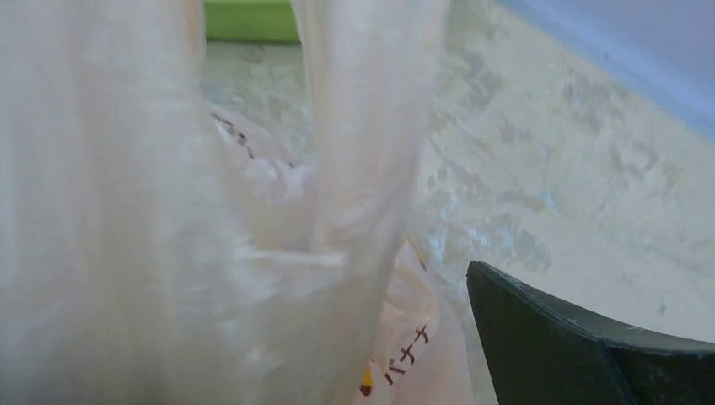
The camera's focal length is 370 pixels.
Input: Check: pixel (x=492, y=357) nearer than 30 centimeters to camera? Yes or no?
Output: Yes.
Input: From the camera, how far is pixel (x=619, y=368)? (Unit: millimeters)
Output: Its depth is about 60 millimeters.
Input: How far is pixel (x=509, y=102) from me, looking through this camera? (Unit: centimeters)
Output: About 36.5 centimeters from the camera.
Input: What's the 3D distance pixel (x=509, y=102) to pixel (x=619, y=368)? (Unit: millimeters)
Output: 347 millimeters or so.
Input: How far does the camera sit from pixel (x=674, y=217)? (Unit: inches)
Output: It's about 11.4 inches away.
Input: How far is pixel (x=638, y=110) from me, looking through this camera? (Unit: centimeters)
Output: It's about 33.5 centimeters away.
